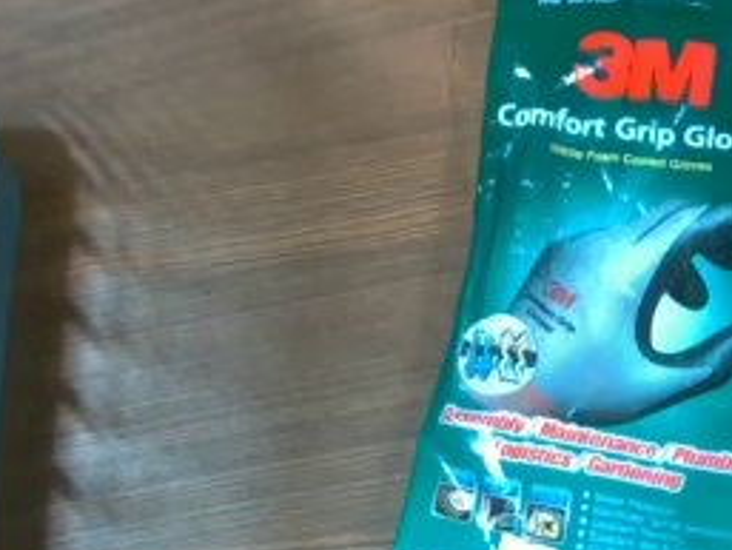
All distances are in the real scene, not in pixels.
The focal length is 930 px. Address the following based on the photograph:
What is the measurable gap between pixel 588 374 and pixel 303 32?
212 millimetres

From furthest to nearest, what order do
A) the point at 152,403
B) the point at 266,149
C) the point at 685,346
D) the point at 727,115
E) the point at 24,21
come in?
the point at 24,21 > the point at 266,149 > the point at 152,403 > the point at 727,115 > the point at 685,346

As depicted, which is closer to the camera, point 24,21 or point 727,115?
point 727,115

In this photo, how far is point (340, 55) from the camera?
1.415ft

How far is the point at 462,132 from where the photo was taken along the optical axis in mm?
405

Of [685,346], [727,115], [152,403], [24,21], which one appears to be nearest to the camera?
[685,346]

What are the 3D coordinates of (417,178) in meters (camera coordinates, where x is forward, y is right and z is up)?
(0.403, 0.023, 0.042)

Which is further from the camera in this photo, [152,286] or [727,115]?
[152,286]

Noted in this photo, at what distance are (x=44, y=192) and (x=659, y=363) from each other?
0.290 meters

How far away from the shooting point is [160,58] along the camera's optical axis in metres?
0.452

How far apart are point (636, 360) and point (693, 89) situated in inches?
4.58

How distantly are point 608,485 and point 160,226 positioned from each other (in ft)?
0.738

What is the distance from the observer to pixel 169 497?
382mm

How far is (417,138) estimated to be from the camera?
40.9cm

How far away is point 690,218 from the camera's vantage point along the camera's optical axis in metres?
0.354

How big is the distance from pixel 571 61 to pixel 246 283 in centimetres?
16.8

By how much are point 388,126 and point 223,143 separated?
0.077 metres

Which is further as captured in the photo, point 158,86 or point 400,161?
point 158,86

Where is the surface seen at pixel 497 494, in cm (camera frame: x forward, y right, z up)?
(33.5, 4.8, -8.0)

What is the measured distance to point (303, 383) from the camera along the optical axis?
0.385 metres

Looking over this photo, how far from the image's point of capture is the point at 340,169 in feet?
1.353

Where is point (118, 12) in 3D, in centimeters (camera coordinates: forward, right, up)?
(46.6, -12.3, 13.1)

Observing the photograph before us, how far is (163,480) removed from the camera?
38.5 cm
